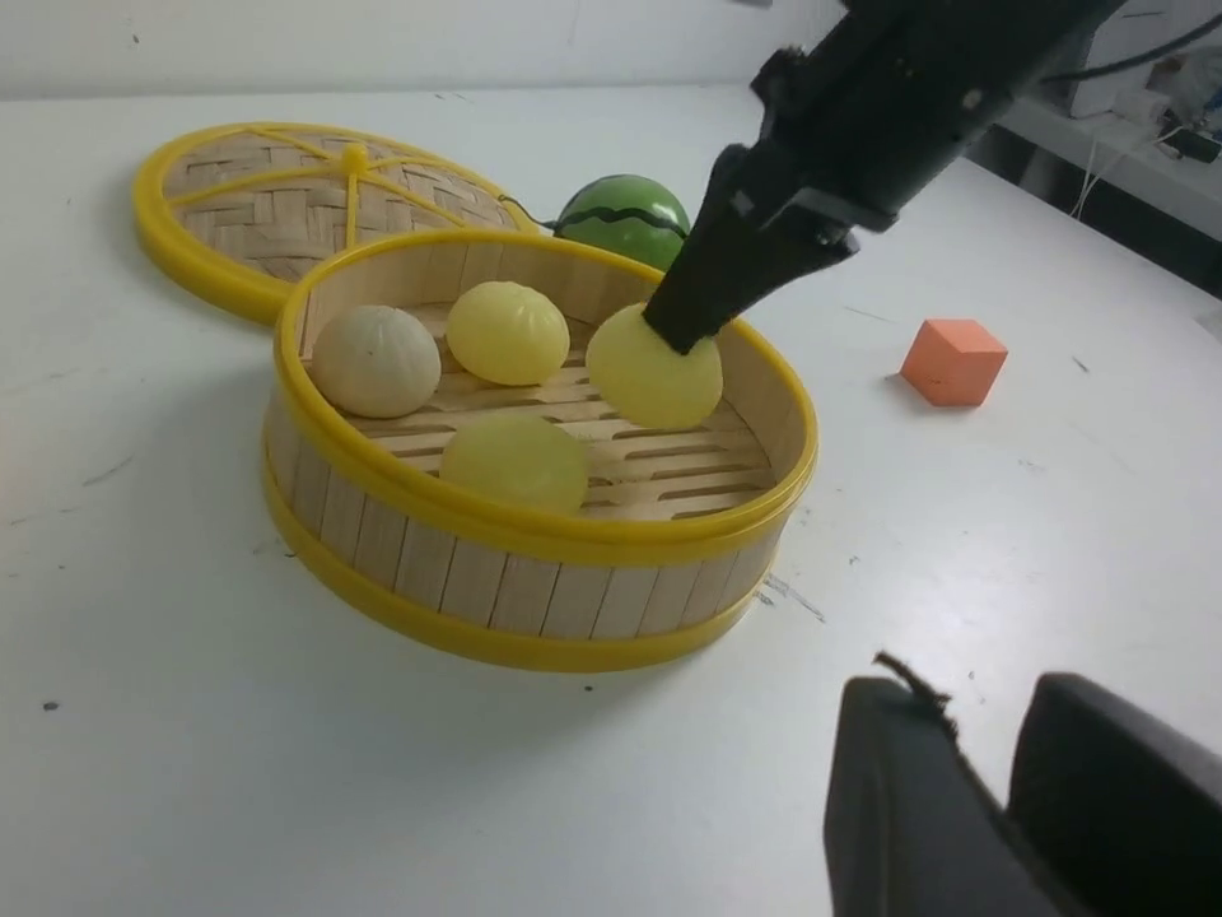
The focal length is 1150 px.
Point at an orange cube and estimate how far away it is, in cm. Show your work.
Position in the image: (955, 362)
Opposite edges: (932, 405), (974, 320)
Size in pixels = sqrt((974 - 932)^2 + (405 - 320)^2) = 95 px
Actual size: about 5.1 cm
Distance = focal length * actual size / size in pixels = 1150 * 5.1 / 95 = 61.7 cm
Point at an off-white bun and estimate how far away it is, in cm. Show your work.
Position in the image: (373, 362)
Opposite edges: (374, 305), (374, 417)
Size in pixels = 417 - 305 = 112 px
Actual size: about 4.5 cm
Distance = focal length * actual size / size in pixels = 1150 * 4.5 / 112 = 46.2 cm
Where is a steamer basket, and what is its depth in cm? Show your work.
Position in the image: (519, 599)
Opposite edges: (276, 383), (786, 522)
Size in pixels = sqrt((786 - 276)^2 + (522 - 383)^2) = 529 px
Actual size: about 19.0 cm
Distance = focal length * actual size / size in pixels = 1150 * 19.0 / 529 = 41.3 cm
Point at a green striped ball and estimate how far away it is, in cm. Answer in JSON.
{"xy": [621, 212], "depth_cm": 57.4}
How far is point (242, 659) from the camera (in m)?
0.383
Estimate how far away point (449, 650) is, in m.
0.404
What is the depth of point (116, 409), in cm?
47.2
